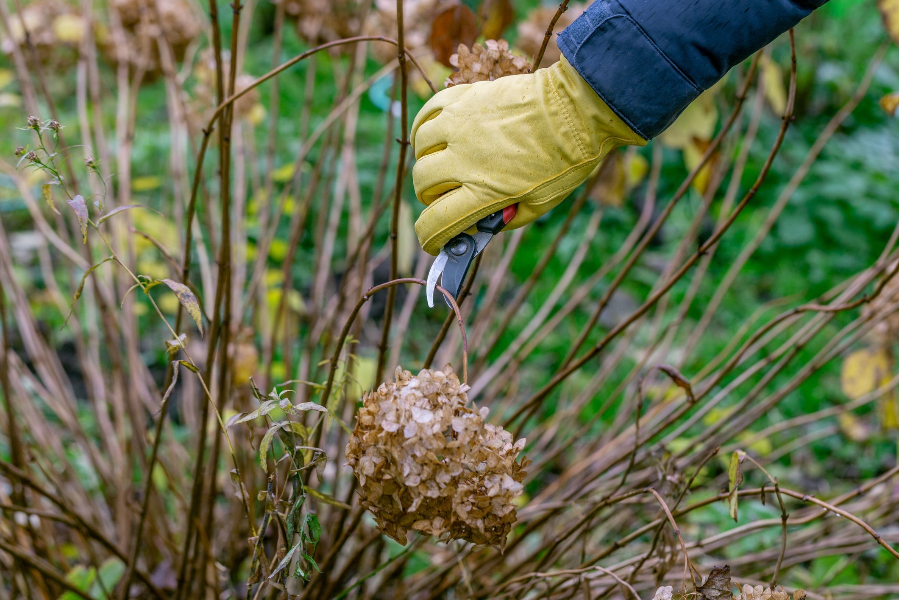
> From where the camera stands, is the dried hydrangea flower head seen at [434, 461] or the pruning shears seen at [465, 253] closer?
the dried hydrangea flower head
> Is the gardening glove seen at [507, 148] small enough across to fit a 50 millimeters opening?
no
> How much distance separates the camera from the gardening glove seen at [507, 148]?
about 659 millimeters
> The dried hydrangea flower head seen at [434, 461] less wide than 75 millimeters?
no
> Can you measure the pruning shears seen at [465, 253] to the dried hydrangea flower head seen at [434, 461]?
about 194 millimeters
